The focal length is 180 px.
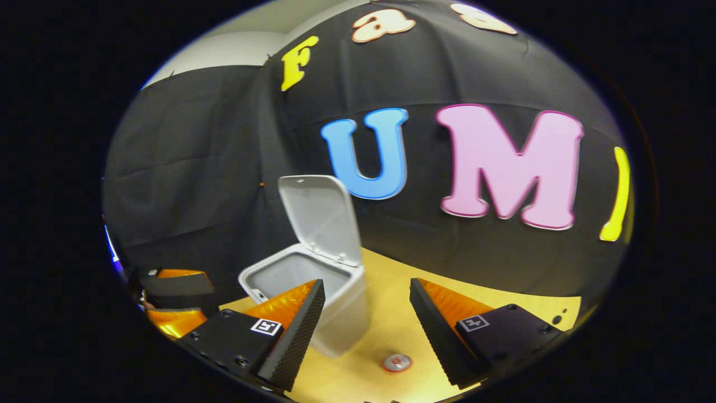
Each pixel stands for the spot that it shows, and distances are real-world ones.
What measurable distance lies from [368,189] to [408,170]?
17.6 cm

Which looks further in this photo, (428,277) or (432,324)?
(428,277)

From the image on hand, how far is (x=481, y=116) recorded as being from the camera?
0.928ft

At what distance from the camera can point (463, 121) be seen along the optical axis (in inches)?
12.65

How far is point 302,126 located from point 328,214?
61.3 cm

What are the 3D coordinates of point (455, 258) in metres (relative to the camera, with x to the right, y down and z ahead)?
(0.319, 0.198, 0.509)

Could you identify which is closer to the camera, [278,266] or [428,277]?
[278,266]

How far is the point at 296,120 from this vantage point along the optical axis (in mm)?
716

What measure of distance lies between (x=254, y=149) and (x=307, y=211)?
0.689 metres

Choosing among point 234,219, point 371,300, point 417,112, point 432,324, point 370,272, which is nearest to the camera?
point 432,324

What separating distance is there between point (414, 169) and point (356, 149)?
0.221 m

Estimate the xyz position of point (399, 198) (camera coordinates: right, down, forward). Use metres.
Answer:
(0.128, -0.027, 0.561)

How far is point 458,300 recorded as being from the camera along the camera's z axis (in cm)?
9.0

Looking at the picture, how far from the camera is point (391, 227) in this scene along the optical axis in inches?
25.51

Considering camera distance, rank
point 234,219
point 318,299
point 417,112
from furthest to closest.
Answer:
point 234,219
point 417,112
point 318,299

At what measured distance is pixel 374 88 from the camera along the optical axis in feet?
1.392

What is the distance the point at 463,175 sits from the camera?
0.385 metres

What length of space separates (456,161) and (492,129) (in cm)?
13.4

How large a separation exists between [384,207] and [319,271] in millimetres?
335

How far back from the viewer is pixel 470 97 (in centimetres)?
27.7

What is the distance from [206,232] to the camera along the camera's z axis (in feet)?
2.388

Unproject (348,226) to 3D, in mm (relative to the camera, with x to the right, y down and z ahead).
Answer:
(-18, 39, 301)

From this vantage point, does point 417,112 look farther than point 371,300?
No
